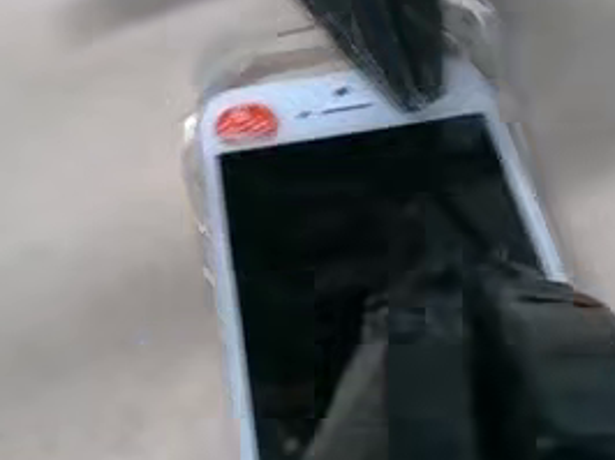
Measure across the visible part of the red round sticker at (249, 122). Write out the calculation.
Actual span: about 1.1 cm
Edge pixels: (215, 125), (277, 120)
Span in pixels = sqrt((277 - 215)^2 + (125 - 120)^2) = 62 px
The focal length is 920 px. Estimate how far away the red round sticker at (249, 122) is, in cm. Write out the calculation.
Depth = focal length * actual span / span in pixels = 920 * 1.1 / 62 = 16.3 cm
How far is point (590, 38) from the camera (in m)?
0.178
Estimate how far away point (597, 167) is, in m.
0.164
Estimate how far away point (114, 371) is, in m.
0.150
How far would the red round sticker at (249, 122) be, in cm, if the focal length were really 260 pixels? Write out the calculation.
Depth = focal length * actual span / span in pixels = 260 * 1.1 / 62 = 4.6 cm
